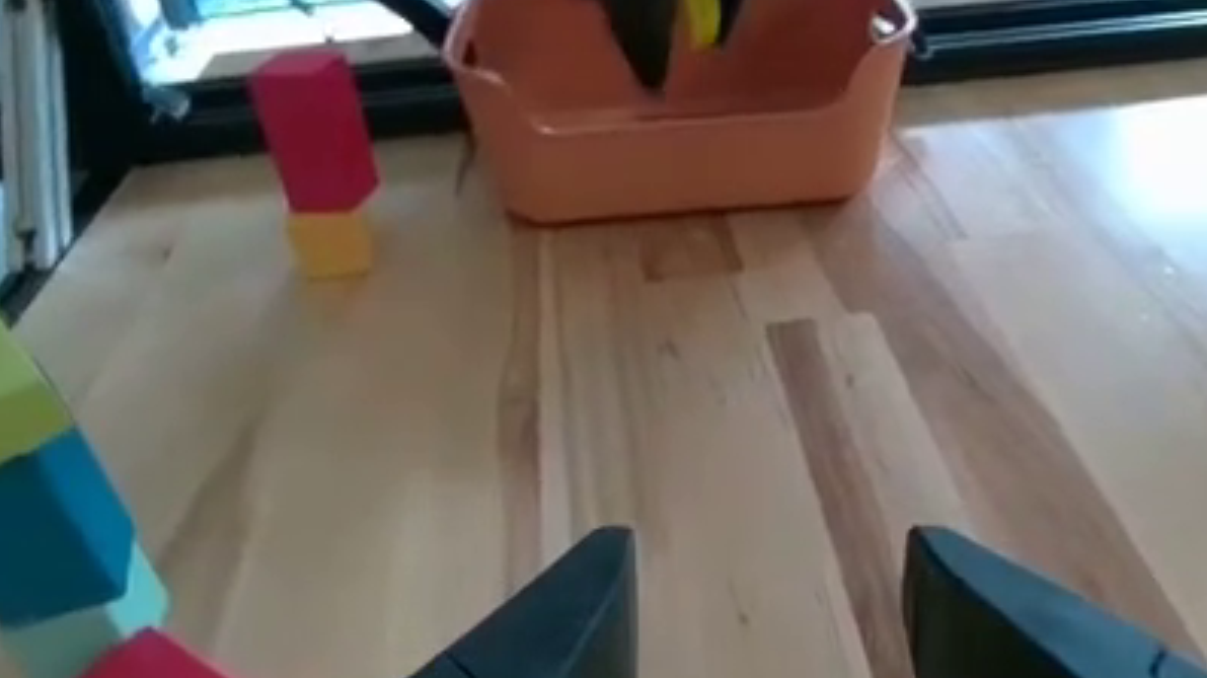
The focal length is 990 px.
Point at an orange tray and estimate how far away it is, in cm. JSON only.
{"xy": [764, 126], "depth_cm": 42.7}
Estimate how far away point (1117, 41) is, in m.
0.576
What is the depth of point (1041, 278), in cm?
40.7
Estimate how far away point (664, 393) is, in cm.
36.2
